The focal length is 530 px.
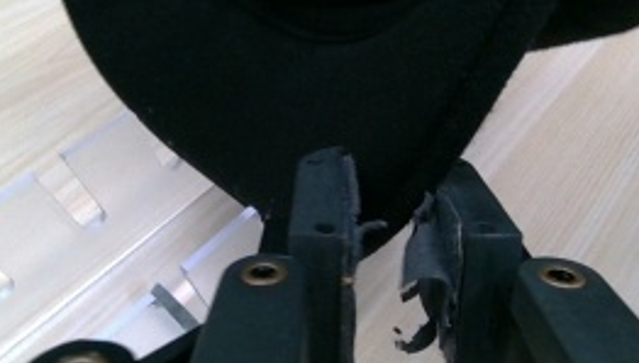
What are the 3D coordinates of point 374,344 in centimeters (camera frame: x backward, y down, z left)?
(-20.6, 6.3, -2.1)

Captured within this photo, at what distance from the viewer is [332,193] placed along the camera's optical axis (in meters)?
0.09

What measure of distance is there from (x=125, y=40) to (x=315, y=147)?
7.4cm

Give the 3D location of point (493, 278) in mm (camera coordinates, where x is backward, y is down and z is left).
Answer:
(-77, 14, -26)

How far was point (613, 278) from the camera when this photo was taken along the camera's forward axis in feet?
0.72

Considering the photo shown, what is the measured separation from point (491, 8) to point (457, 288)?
51 mm

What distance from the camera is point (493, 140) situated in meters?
0.27

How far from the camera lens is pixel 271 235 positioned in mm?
89

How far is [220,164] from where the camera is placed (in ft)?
0.53

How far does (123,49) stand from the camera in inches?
6.52

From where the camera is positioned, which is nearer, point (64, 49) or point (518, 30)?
point (518, 30)

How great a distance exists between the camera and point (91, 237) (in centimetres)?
20.7

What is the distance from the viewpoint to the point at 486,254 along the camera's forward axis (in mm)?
77

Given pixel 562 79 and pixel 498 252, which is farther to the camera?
pixel 562 79

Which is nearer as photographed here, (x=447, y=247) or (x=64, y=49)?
(x=447, y=247)

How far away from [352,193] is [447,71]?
27 mm

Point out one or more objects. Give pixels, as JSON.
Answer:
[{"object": "clear plastic rack", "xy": [3, 242]}]

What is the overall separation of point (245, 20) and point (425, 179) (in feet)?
0.27
